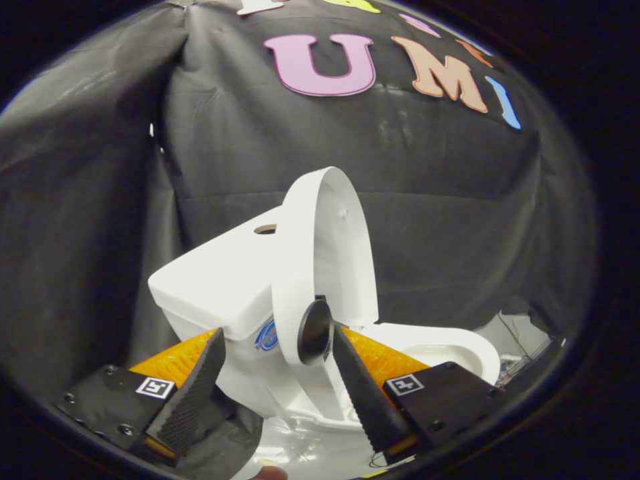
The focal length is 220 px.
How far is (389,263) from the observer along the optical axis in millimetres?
675

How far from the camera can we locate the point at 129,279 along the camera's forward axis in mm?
310

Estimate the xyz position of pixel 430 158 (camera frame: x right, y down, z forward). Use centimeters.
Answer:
(34.2, -27.8, 55.4)

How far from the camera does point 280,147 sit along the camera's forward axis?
52.2 centimetres

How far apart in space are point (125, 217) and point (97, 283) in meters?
0.170

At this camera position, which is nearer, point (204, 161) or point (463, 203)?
point (204, 161)

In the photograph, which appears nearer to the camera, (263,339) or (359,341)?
(359,341)

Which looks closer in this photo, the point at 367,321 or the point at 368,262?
the point at 368,262

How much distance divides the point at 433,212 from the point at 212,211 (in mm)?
654

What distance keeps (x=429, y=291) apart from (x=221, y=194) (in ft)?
2.602

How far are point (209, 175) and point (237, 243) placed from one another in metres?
0.365

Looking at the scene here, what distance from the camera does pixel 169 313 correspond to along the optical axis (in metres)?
0.175

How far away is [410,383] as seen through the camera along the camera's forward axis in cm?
6.8

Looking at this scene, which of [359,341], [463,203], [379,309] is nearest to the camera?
[359,341]

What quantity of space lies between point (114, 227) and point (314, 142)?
1.733 ft

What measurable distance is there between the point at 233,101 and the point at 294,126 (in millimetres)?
194

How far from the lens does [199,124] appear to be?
0.449 m

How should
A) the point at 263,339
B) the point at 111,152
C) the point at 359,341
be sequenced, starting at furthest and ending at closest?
the point at 111,152
the point at 263,339
the point at 359,341

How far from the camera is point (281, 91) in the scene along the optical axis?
45.7 cm

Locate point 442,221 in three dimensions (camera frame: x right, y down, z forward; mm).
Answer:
(405, -71, 636)

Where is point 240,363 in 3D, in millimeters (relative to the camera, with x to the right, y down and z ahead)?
(-70, 134, 165)

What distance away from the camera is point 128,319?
0.284m

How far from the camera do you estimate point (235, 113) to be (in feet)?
1.520
